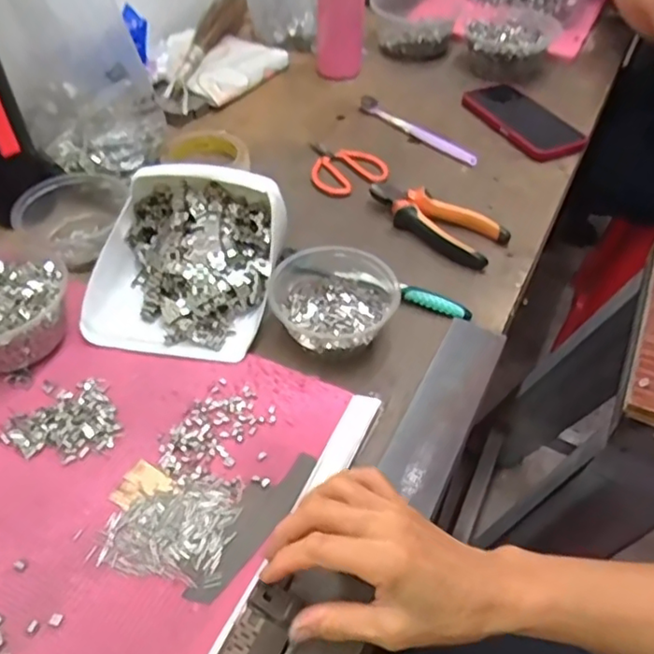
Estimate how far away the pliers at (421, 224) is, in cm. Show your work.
Opposite edges: (379, 184), (502, 245)
Physical span across the view ≈ 14.1 cm
Span in pixels = sqrt((502 - 379)^2 + (245 - 184)^2) = 137 px
Focal length ≈ 620 px
Distance from the camera = focal length * physical span / span in pixels = 620 * 14.1 / 137 = 63.8 cm
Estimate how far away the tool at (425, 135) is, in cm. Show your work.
Opposite edges: (361, 100), (477, 162)
Physical span across the view ≈ 16.4 cm
Span in pixels = sqrt((477 - 361)^2 + (162 - 100)^2) = 132 px
Distance from the camera = focal length * physical span / span in pixels = 620 * 16.4 / 132 = 77.0 cm
